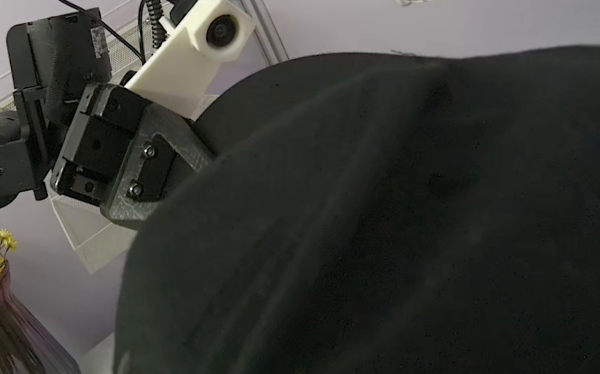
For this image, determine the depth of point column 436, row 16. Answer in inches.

24.2

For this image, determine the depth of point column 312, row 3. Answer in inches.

29.7

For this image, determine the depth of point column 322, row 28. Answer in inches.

30.4

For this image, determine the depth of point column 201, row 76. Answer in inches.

10.7

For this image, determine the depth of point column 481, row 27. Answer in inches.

23.0

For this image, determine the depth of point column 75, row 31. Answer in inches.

11.1

